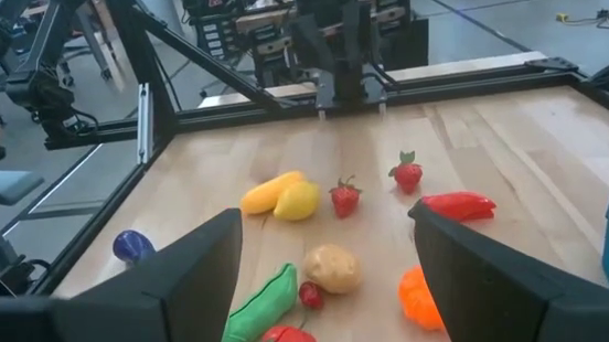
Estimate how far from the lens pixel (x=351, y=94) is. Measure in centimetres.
The depth is 64.5cm.
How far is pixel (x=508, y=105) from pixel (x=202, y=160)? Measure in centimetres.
Estimated: 51.4cm.
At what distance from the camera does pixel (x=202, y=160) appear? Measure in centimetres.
Approximately 60.3cm.
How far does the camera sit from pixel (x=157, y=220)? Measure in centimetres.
Roughly 47.9cm.
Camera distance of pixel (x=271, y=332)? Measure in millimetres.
Somewhere near 265mm.
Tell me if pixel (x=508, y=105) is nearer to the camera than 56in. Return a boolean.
True
